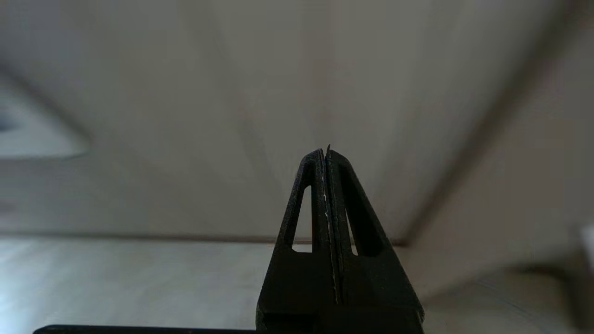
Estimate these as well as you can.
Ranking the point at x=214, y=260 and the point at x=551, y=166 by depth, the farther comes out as the point at x=214, y=260.
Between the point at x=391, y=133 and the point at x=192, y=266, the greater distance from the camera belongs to the point at x=192, y=266.
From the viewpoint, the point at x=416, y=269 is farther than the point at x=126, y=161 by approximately 12.9 centimeters.
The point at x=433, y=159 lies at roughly 56.2 centimeters from the camera.
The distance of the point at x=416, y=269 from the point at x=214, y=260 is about 62.6 centimeters.
